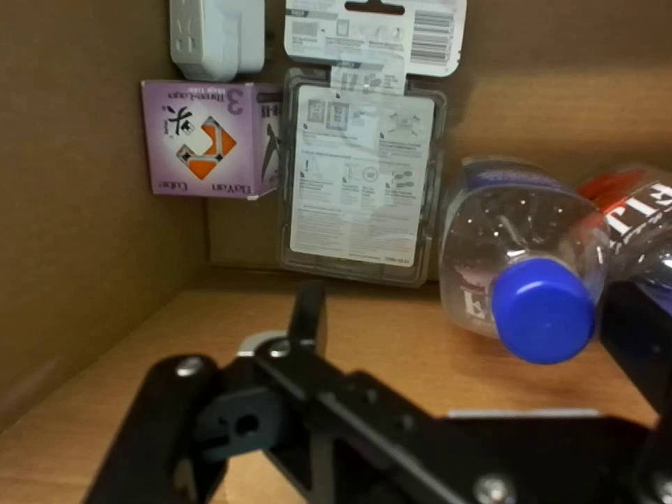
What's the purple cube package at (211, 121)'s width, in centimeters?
7
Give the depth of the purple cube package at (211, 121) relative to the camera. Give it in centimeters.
27
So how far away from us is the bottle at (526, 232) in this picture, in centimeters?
19
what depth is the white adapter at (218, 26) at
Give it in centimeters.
26
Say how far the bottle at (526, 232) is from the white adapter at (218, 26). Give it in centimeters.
19
